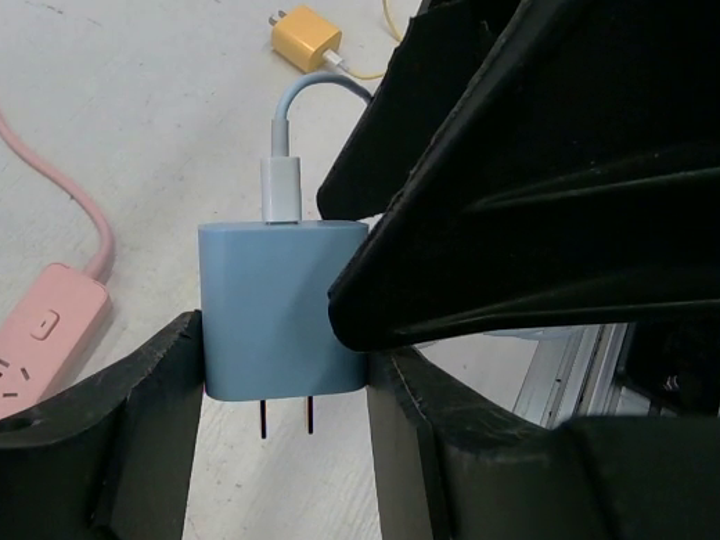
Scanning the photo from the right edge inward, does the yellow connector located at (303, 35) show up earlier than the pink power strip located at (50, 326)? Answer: Yes.
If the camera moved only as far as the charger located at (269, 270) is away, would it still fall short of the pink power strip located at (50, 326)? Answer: Yes.
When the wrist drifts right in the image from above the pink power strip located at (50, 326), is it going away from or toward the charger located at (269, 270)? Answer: Toward.
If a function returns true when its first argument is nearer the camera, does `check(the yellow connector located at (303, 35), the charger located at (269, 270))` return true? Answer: No.
